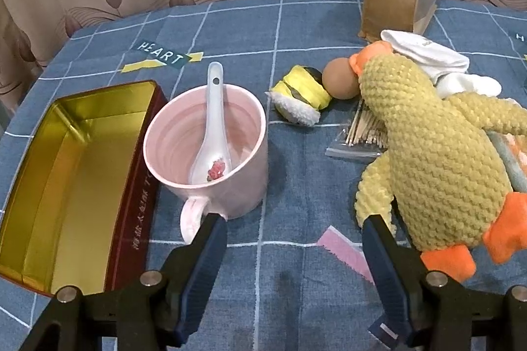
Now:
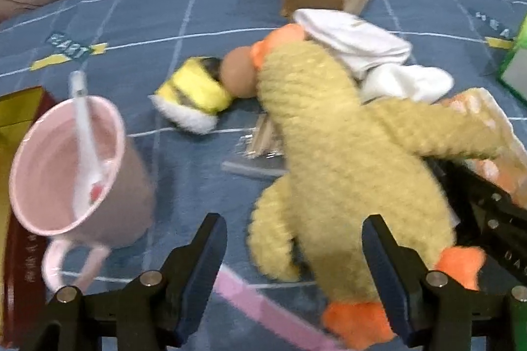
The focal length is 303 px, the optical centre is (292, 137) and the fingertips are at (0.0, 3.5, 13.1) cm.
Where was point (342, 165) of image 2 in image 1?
[434, 135]
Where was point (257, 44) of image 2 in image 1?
[354, 56]
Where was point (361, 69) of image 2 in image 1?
[435, 76]
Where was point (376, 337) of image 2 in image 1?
[462, 275]
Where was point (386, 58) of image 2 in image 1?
[452, 68]
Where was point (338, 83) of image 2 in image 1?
[424, 83]
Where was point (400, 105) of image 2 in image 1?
[469, 96]
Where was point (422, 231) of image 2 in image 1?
[492, 179]
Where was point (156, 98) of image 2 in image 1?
[272, 94]
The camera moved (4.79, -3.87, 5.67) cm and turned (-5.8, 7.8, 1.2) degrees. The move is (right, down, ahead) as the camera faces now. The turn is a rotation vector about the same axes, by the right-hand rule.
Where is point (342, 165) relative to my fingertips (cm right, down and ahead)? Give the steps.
Same point in image 1: (434, 135)
Lens distortion: noticeable, but triangulation still works here
Corrected for the turn = (434, 135) rotated by (5.8, -7.8, -1.2) degrees = (387, 103)
Disparity in y = 103 - 165 = -62 px
Pixels from centre = 103 - 137 = -34 px
Depth = (focal length * move down - pixels from centre * move ahead) / disparity = (303 * (-3.87) - (-34) * 5.67) / (-62) = (-1172.61 - (-192.78)) / (-62) = -979.83 / (-62) = 15.8 cm
Right of the camera = (x - centre x) * depth / focal length = (342 - 292) * 15.8 / 303 = 2.6 cm
Down from the camera = (y - centre y) * depth / focal length = (165 - 137) * 15.8 / 303 = 1.5 cm
Offset = (right, down, depth) - fingertips = (2.6, 1.5, 15.8) - (0.0, 3.5, 13.1) = (2.6, -2.0, 2.7) cm
If I closed now, would that point be between the fingertips? no
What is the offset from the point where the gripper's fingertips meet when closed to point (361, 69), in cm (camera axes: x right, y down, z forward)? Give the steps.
Same point in image 1: (435, 76)
Lens distortion: too large to triangulate
Estimated depth: about 21.7 cm
Right of the camera: about 5.1 cm
Down from the camera: about -5.1 cm
Offset = (right, down, depth) - fingertips = (5.1, -5.1, 21.7) - (0.0, 3.5, 13.1) = (5.1, -8.6, 8.6) cm
If I closed now, would that point be between the fingertips? no
